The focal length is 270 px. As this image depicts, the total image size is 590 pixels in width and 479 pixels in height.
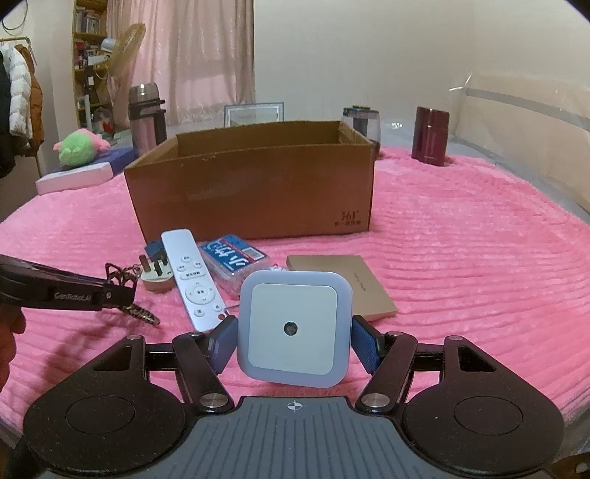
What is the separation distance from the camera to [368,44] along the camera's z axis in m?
1.14

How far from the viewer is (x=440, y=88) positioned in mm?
1250

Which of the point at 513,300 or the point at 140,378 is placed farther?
the point at 513,300

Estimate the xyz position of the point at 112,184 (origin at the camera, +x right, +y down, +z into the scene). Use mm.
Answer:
(-525, -204, 658)

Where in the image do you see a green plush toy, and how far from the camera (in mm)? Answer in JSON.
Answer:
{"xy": [79, 147], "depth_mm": 666}

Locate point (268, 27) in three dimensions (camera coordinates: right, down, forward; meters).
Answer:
(-0.131, -1.192, 1.086)

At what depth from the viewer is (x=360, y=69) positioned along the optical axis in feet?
4.02

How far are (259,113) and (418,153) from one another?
0.56 metres

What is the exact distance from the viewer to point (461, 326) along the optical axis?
0.782 feet

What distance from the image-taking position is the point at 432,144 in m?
0.72

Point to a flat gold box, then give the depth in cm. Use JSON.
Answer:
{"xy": [359, 287], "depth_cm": 26.3}

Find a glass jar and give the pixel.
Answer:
[360, 123]

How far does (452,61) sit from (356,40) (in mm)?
607

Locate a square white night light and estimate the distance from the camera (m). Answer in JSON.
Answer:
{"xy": [293, 326], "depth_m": 0.131}

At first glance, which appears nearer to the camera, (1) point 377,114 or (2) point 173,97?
(1) point 377,114

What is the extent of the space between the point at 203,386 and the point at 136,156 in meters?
0.93

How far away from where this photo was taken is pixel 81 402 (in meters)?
0.04

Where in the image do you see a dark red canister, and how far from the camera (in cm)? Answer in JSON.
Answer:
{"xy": [431, 136], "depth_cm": 70.6}

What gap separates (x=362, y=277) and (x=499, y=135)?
4.502ft

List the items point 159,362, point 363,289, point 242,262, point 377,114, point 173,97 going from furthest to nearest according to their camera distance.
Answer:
point 173,97, point 377,114, point 242,262, point 363,289, point 159,362

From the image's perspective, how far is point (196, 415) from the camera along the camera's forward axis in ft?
0.17

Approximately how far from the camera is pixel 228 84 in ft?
6.07
